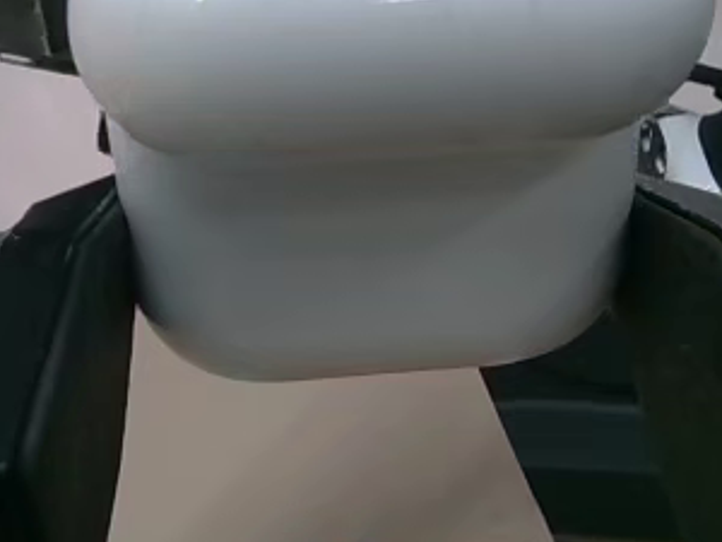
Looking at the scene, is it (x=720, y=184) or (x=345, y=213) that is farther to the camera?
(x=720, y=184)

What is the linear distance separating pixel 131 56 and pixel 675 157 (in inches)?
12.12

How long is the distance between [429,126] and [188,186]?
0.023 meters

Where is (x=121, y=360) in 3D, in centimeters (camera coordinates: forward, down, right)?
(9.3, 0.9, -2.4)

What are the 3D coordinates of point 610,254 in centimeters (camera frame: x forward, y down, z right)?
(9.2, -0.2, 2.3)

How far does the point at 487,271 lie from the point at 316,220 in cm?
1.7

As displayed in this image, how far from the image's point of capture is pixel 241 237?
88mm

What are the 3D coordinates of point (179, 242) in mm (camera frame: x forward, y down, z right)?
(88, -3, -17)

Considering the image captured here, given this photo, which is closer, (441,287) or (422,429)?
(441,287)

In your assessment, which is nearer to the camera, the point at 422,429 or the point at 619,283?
the point at 619,283

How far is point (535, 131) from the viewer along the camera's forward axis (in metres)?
0.078

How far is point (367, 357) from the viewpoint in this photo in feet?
0.317

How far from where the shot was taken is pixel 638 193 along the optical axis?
0.309 feet

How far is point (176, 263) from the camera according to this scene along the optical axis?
0.089m

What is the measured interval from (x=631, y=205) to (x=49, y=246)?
54 millimetres

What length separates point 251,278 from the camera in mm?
90

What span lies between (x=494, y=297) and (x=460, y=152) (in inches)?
0.61

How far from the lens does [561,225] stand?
0.090 meters

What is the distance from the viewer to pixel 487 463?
39.9 cm

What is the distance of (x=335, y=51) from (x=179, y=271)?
0.097ft

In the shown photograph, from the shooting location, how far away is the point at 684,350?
84mm
